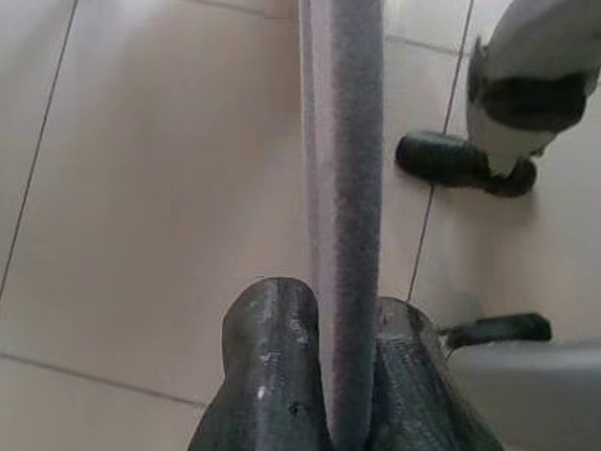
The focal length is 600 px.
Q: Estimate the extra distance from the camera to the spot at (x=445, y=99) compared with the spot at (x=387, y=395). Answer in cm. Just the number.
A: 80.9
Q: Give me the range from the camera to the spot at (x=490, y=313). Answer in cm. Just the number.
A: 80.9
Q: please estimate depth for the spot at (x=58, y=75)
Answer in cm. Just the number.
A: 83.3
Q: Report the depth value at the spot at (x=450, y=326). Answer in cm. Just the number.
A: 79.7
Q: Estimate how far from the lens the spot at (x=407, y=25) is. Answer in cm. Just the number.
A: 90.6
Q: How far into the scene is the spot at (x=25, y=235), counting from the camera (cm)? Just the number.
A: 81.7
